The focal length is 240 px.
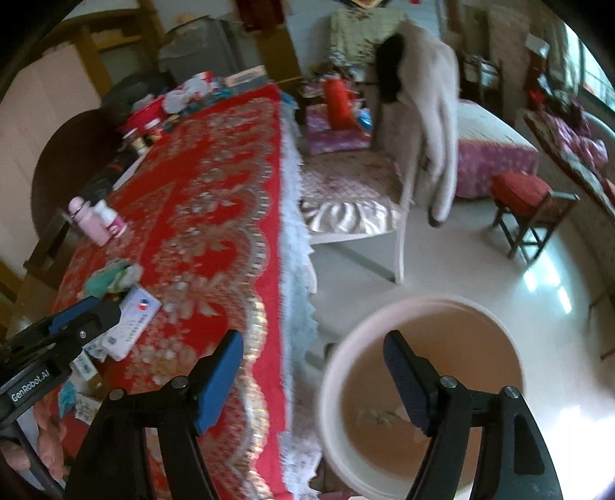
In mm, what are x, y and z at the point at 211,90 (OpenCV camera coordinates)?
(-606, -1143, 1066)

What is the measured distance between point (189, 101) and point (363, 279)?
4.560ft

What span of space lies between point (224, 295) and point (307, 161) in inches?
32.16

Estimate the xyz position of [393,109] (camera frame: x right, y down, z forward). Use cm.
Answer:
(27.4, -53.1, 59.7)

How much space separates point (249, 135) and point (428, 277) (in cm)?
95.4

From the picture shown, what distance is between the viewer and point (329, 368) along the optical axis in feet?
0.834

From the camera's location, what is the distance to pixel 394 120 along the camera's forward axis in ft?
2.049

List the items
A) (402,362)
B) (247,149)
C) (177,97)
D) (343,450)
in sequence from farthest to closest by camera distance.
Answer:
(177,97), (247,149), (343,450), (402,362)

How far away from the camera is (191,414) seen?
6.1 cm

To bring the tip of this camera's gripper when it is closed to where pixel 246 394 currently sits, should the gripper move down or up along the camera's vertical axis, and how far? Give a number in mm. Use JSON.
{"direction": "down", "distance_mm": 85}

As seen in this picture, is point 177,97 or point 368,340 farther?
point 177,97

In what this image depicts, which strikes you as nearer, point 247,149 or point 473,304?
point 473,304

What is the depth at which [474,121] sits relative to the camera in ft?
3.366

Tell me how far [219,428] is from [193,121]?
972 mm

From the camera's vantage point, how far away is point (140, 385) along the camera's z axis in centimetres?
23.4

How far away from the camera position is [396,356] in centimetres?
9.9

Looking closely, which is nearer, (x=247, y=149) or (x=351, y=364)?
(x=351, y=364)

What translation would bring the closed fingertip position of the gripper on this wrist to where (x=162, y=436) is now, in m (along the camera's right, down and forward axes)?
(-0.045, 0.012, -0.081)

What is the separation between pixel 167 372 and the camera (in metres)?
0.239

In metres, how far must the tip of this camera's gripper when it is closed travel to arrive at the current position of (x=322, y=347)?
0.898

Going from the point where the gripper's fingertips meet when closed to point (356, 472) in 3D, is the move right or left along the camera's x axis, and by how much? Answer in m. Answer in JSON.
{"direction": "right", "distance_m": 0.052}

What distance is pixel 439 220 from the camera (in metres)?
0.668

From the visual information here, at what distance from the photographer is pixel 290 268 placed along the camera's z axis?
0.378 m

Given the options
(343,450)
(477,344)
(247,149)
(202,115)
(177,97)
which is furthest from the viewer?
(177,97)

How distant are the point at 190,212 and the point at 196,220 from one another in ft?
0.126

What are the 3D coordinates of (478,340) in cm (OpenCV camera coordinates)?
(23.8, 9.3, 26.2)

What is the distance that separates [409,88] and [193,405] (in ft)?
1.917
